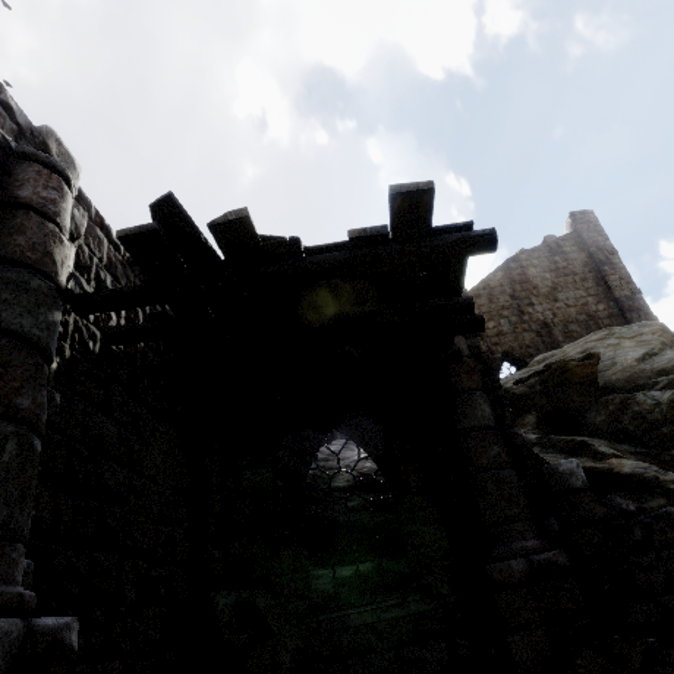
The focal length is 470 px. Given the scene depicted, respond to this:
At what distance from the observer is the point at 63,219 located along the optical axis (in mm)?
4183

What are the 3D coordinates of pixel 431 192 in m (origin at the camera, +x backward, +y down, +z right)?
(-3.95, -1.18, 0.79)

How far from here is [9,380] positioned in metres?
3.10

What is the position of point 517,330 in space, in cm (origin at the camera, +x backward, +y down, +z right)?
(-2340, -29, 903)

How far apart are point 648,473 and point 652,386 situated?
4.57 metres

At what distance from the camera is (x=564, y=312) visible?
938 inches

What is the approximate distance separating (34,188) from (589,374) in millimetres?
14127

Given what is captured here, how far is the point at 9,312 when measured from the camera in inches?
131

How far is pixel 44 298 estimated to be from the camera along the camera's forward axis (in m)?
3.62

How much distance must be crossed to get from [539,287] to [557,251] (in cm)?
279

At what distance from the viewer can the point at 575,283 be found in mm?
24739

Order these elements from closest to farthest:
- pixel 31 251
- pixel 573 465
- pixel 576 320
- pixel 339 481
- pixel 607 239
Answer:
pixel 31 251 < pixel 573 465 < pixel 339 481 < pixel 576 320 < pixel 607 239

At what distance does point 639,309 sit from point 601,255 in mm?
3639

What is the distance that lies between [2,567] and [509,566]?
532cm

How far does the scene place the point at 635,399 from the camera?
40.9 feet

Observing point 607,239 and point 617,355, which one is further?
point 607,239

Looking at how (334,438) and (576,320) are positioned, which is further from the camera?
(576,320)

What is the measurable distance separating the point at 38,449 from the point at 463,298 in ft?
13.9

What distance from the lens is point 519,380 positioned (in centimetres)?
1555

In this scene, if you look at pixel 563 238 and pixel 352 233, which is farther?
pixel 563 238

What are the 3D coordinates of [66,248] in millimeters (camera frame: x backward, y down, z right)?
(-4121, -763, -2344)

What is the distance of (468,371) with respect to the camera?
24.1ft

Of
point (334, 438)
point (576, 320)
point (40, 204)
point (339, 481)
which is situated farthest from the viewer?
point (576, 320)
